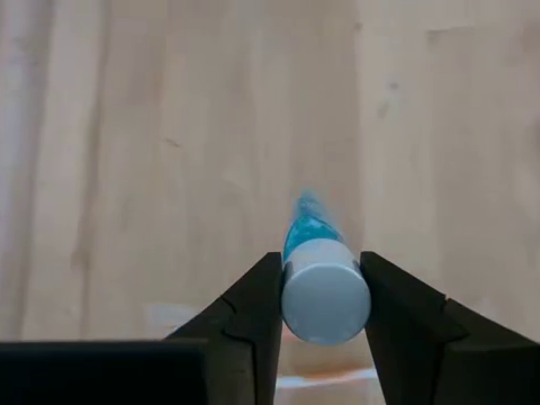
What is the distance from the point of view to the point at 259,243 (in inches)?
9.43

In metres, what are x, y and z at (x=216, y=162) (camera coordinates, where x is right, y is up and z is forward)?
(-0.037, 0.028, 0.252)

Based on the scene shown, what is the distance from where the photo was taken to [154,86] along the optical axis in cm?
26.9

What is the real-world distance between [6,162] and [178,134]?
0.453 feet

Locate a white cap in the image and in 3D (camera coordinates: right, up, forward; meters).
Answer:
(324, 298), at (0.013, -0.023, 0.085)

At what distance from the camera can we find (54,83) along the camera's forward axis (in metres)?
0.283

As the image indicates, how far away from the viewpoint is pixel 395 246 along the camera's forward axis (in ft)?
0.736

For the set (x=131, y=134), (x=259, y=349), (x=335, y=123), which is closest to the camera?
(x=259, y=349)

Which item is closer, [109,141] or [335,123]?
[335,123]

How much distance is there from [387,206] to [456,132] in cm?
6.6

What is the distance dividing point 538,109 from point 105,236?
0.988 feet

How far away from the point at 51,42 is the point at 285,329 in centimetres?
28.2

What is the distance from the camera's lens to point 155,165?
25.9 cm

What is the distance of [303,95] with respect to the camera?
0.249 meters

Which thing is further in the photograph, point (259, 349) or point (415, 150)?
point (415, 150)

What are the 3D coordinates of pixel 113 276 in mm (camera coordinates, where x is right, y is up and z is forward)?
(-108, -51, 252)

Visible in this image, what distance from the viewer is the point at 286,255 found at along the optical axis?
0.345 feet

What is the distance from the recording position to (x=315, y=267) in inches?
3.35
